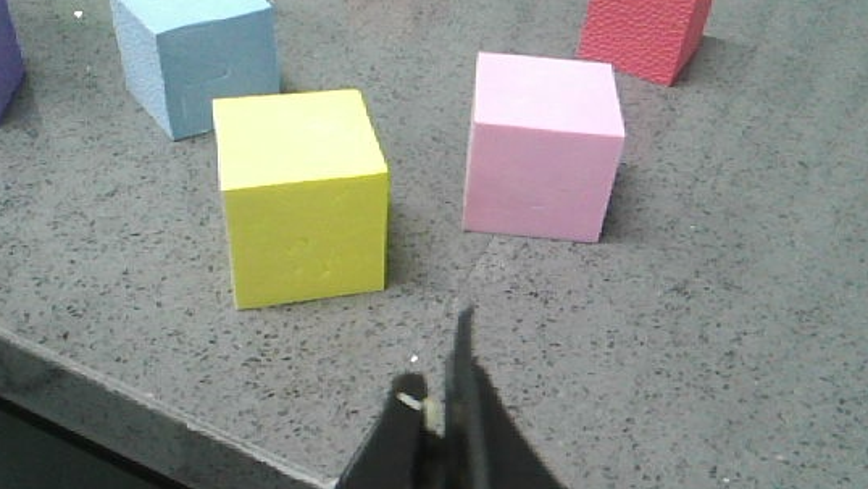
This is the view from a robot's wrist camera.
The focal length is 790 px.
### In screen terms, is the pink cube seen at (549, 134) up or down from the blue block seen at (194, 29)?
down

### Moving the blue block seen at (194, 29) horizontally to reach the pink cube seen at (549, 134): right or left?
right

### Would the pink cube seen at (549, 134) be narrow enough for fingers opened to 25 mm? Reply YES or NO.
NO

